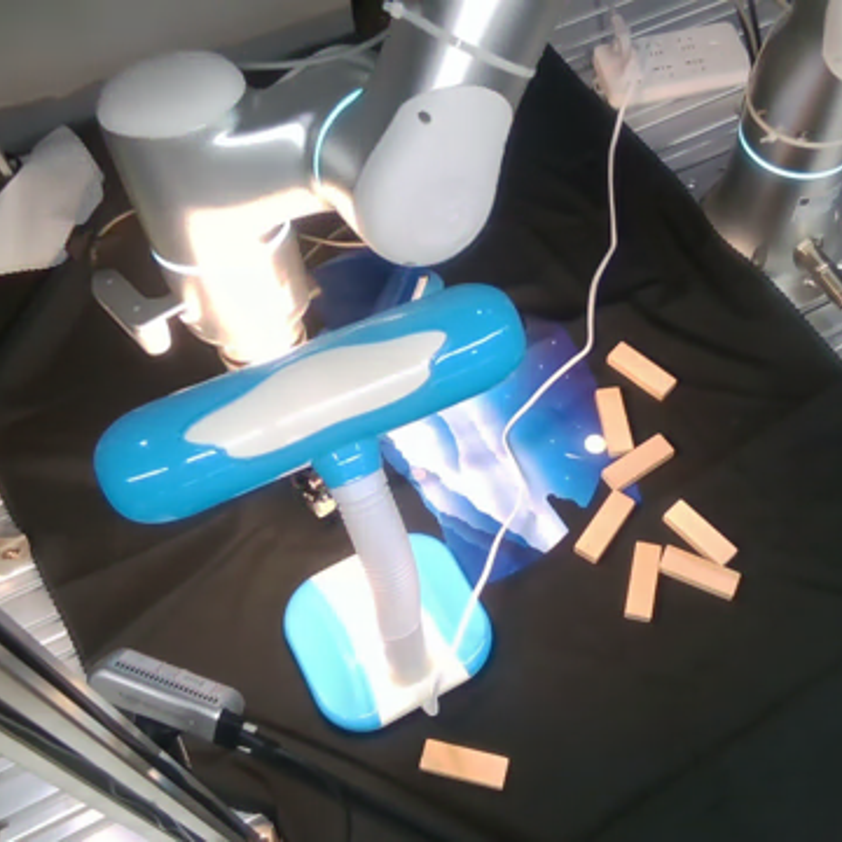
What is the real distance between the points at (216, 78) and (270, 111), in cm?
3.7
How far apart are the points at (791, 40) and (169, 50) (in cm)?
56.9
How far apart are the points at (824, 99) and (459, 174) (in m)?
0.475
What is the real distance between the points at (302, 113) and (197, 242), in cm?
11.6
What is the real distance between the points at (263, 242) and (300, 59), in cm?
12.6
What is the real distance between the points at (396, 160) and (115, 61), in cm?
18.0
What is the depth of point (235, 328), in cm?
78.9
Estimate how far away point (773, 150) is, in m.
1.071
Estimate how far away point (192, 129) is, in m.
0.675
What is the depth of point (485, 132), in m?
0.666
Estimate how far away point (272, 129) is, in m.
0.694
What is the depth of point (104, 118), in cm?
67.2
